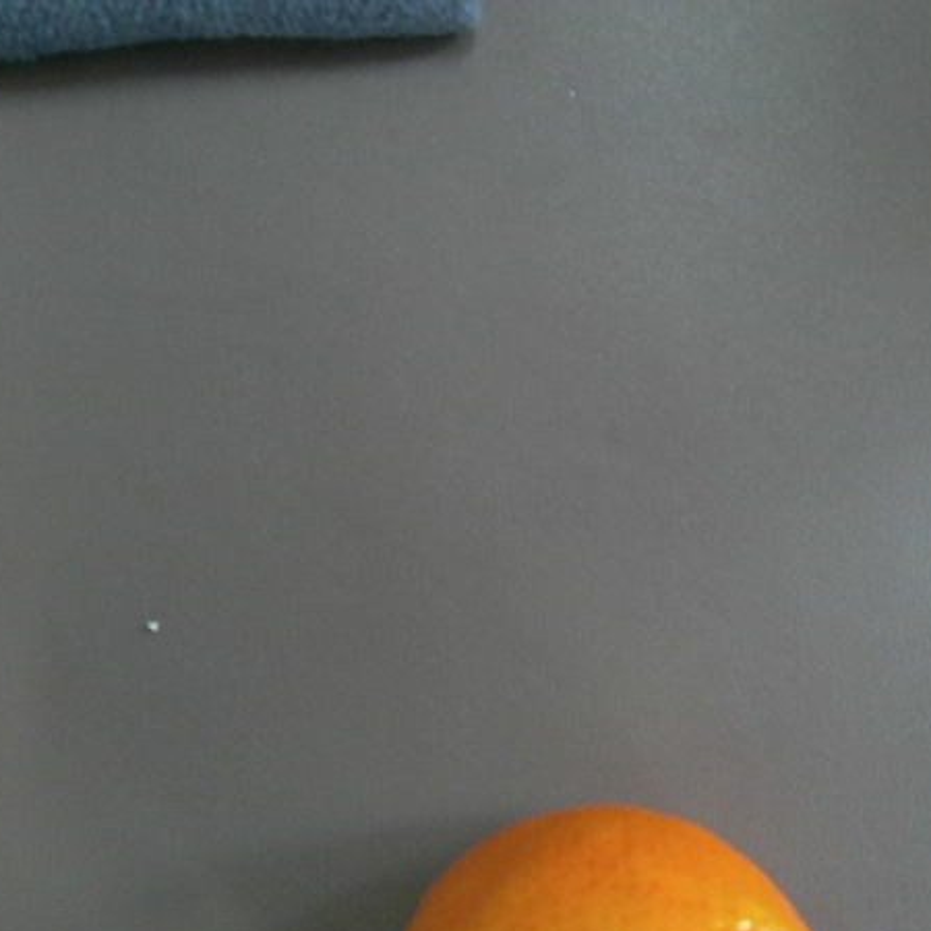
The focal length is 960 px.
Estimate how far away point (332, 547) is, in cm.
18.1
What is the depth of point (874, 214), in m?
0.191
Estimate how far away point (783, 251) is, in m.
0.190
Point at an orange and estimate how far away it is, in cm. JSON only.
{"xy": [588, 898], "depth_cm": 13.1}
